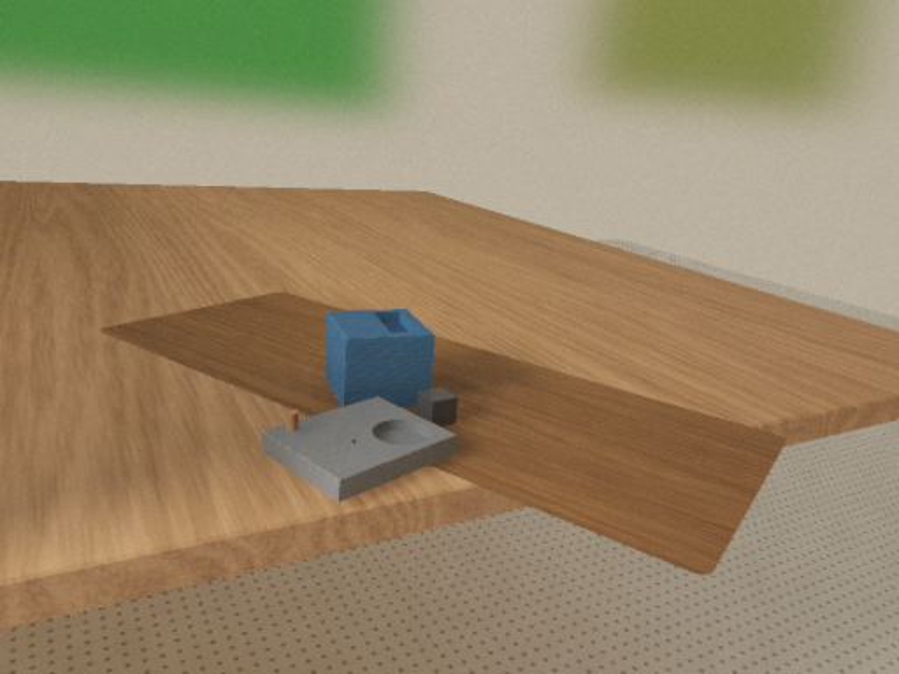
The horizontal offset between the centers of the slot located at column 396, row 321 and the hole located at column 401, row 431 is 11.9 centimetres.
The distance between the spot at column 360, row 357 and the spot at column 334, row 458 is 12.1 centimetres.
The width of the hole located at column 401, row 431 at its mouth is 4.3 centimetres.
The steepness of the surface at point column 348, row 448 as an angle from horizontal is 0°.
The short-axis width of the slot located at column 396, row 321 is 2.6 centimetres.
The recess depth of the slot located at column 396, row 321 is 1.0 centimetres.
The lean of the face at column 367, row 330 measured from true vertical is 88°.
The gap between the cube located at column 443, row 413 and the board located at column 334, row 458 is 1.6 centimetres.
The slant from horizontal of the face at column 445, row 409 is 89°.
